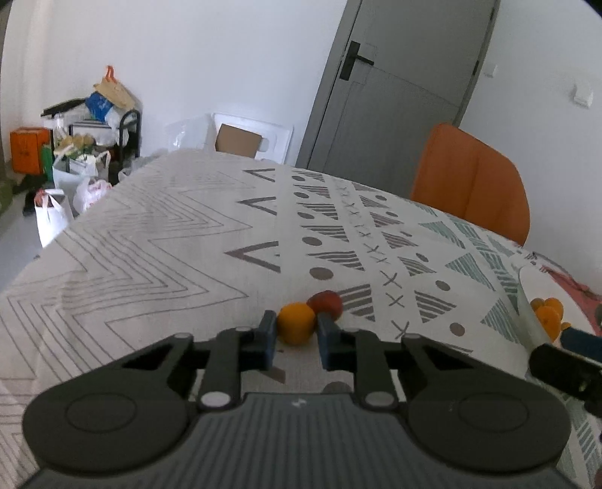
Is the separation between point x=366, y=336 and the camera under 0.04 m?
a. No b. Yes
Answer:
a
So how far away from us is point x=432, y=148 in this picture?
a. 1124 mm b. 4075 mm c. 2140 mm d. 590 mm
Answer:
d
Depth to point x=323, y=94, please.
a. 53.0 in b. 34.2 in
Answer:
a
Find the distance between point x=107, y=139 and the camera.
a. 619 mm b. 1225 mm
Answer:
b
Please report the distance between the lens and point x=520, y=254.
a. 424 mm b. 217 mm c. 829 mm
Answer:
a
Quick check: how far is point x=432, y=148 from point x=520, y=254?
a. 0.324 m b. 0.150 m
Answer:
a
